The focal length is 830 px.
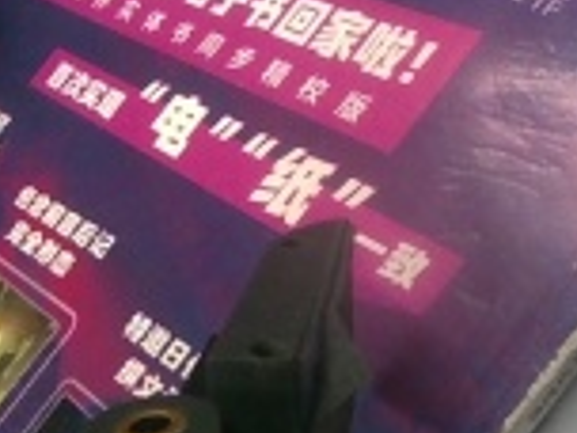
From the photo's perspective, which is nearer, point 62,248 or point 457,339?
point 457,339

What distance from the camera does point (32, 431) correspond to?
0.128 meters

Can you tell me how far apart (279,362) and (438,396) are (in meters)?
0.044

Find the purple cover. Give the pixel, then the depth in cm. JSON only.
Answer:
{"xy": [290, 96], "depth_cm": 13.9}

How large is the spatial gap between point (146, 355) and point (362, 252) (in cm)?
3.4

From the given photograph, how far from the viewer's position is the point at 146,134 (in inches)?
6.04

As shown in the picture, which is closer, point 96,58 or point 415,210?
point 415,210

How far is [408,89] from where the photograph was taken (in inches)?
4.89

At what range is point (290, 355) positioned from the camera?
0.070 meters

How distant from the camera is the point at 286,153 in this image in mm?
135

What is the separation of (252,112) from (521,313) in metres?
0.065

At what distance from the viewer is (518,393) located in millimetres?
102

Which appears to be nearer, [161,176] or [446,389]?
[446,389]

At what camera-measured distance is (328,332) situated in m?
0.079

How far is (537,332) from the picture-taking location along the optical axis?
9.1 cm

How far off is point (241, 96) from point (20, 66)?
0.059 metres

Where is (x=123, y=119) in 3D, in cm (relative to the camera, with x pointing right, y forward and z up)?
(-2.9, 15.8, 1.8)

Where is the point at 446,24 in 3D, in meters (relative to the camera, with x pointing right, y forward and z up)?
(0.022, 0.114, 0.027)
